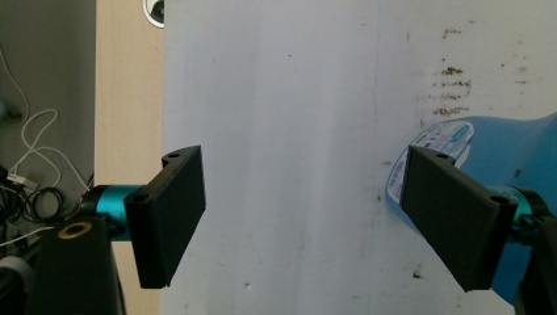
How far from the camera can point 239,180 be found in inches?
10.60

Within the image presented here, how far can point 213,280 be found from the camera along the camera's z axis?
0.913ft

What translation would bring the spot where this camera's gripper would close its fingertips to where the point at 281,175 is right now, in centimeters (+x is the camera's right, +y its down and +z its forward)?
(-0.7, 0.9, 15.0)

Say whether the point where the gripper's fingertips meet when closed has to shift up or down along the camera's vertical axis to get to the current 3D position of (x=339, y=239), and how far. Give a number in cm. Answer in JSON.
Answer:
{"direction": "down", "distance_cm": 6.7}

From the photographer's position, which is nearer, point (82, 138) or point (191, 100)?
point (191, 100)

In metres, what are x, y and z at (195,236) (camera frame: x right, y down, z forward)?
(-0.082, 0.078, 0.279)

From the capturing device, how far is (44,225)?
3.300 ft

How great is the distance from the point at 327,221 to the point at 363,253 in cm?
4.3

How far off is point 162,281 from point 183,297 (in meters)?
0.244

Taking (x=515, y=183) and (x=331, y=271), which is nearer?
(x=515, y=183)

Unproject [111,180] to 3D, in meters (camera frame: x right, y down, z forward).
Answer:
(-0.184, 0.025, 0.311)

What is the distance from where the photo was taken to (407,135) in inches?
9.70

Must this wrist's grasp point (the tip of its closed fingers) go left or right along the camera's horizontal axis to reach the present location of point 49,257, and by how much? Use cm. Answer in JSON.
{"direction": "left", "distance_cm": 5.5}

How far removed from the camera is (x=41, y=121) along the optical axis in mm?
993

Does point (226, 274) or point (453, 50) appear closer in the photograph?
point (453, 50)

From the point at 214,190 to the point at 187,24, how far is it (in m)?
0.161

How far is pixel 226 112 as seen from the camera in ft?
0.878

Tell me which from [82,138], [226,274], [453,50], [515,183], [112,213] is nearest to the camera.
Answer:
[112,213]

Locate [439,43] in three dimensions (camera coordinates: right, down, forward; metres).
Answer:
(0.136, -0.096, 0.239)

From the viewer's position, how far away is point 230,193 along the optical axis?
0.271m

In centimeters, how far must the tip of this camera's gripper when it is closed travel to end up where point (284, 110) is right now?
15.5

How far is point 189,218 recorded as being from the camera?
92 mm

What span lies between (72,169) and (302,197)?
103.8 cm

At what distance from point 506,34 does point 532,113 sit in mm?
68

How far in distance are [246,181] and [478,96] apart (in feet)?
0.701

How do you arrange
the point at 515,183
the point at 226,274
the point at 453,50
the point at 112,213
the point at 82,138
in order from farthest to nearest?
the point at 82,138 → the point at 226,274 → the point at 453,50 → the point at 515,183 → the point at 112,213

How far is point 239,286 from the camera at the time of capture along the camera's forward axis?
27.4 cm
